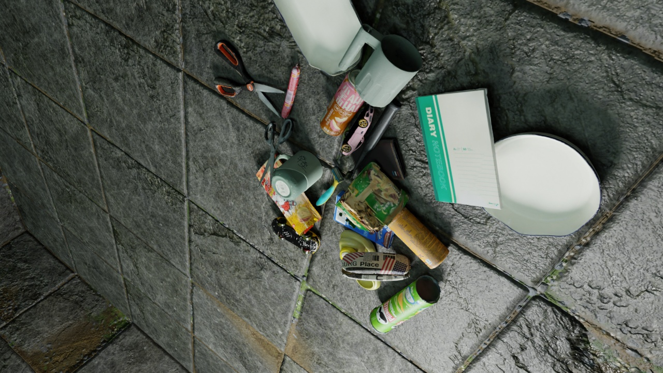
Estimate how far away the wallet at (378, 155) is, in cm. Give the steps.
Edges: (357, 171), (405, 171)
Actual span ≈ 10.3 cm
Span in pixels = 405 - 357 = 48 px
Focal length ≈ 480 px
Depth = focal length × actual span / span in pixels = 480 × 10.3 / 48 = 103.0 cm
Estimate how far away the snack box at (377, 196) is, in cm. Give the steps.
Edges: (353, 180), (392, 219)
Actual span ≈ 12.0 cm
Span in pixels = √((392 - 353)² + (219 - 180)²) = 55 px
Depth = focal length × actual span / span in pixels = 480 × 12.0 / 55 = 104.7 cm
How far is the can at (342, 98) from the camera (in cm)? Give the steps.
Edges: (359, 69), (323, 130)
Actual span ≈ 14.2 cm
Span in pixels = √((359 - 323)² + (130 - 69)²) = 71 px
Depth = focal length × actual span / span in pixels = 480 × 14.2 / 71 = 96.0 cm
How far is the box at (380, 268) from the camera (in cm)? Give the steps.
Edges: (341, 264), (410, 267)
Actual span ≈ 16.2 cm
Span in pixels = √((410 - 341)² + (267 - 264)²) = 69 px
Depth = focal length × actual span / span in pixels = 480 × 16.2 / 69 = 112.7 cm
